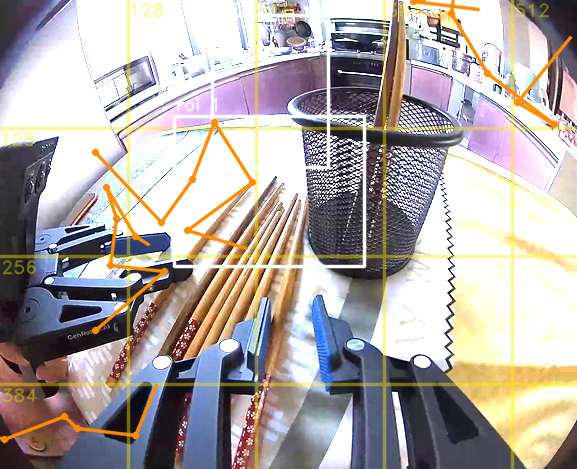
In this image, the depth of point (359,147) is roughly 0.07 m.
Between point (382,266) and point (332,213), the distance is 0.05 m.
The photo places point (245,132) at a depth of 0.31 m.
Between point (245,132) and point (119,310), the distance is 0.31 m.
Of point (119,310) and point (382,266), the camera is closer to point (119,310).
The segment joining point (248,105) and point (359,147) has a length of 1.26 m.
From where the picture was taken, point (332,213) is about 0.11 m away.
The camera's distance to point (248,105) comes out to 1.04 m.
